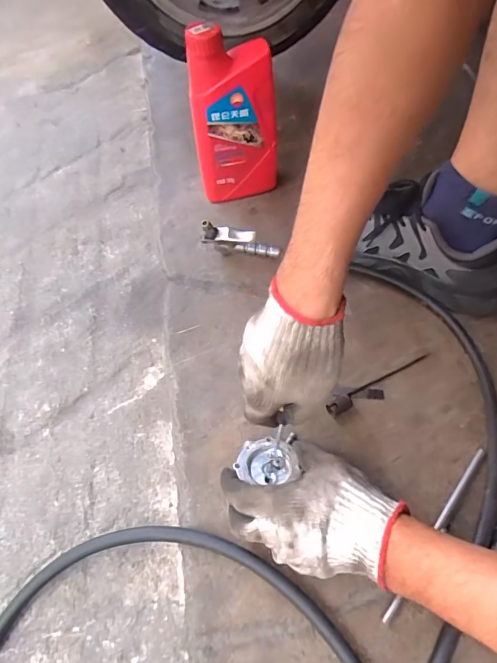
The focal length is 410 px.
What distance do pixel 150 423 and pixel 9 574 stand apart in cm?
19.5

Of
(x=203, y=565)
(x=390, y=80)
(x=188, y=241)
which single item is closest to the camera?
(x=390, y=80)

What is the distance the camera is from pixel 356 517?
0.33 m

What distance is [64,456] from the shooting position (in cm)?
46.4

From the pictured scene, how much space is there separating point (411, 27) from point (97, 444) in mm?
460

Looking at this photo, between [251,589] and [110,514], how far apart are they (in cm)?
16.0

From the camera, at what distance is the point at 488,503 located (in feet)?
1.29

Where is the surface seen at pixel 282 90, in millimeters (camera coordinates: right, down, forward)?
(66, -459, 784)

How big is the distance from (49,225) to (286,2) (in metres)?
0.57

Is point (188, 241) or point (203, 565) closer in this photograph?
point (203, 565)

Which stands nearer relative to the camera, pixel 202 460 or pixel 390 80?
pixel 390 80

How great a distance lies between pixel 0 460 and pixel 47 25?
122.8cm

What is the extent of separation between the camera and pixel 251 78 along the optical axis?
505mm

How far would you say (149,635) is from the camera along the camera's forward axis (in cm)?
36.6

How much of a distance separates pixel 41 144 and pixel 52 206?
22.2 cm

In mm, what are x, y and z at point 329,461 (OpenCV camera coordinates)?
(74, 118, 374)

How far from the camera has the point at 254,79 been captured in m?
0.51

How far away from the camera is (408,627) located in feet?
1.19

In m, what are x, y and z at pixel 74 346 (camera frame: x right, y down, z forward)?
(-0.227, 0.020, 0.538)

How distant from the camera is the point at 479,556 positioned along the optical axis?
11.00 inches

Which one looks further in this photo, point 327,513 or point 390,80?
point 327,513

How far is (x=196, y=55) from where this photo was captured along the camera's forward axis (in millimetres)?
471

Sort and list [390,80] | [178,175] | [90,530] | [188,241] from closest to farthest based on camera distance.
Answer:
[390,80], [90,530], [188,241], [178,175]
